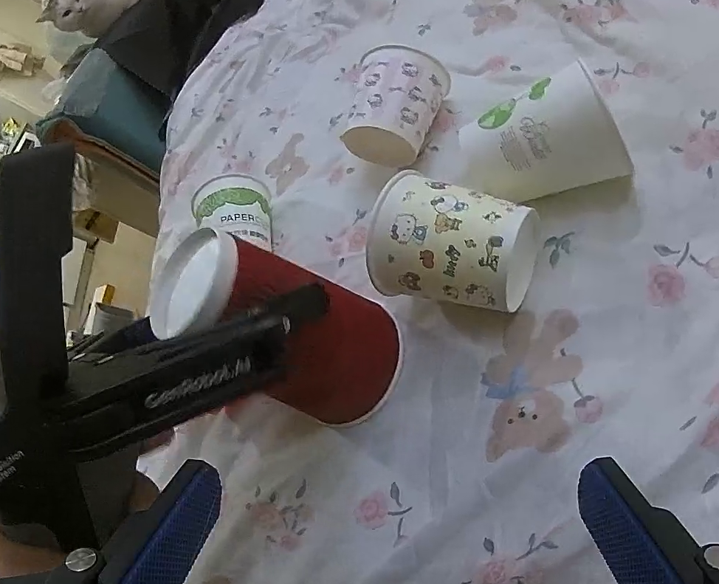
If I'm looking through this camera, how far away is pixel (74, 294)? Tell me briefly. Around 235.8 cm.
Work out how far pixel (492, 497) is from the camera's viewpoint. Tell me briefly. About 18.9 cm.
Depth estimate for pixel (133, 382), please. Tell me briefly. Looks like 11.9 cm.
What's the depth of pixel (582, 434) in this frame? Tell me briefly. Estimated at 17.7 cm.
Between pixel (247, 541) and pixel (549, 560), what's closest to the camera? Tell me briefly. Pixel (549, 560).
Pixel (314, 416) and pixel (492, 497): distance? Tell me briefly. 11.0 cm or so.
What depth does the camera see pixel (314, 416) at? Answer in a sentence. The depth is 25.2 cm.
Please compute the straight-line distance between pixel (549, 560) and pixel (74, 294). Answer in a sentence. That's roughly 284.7 cm.
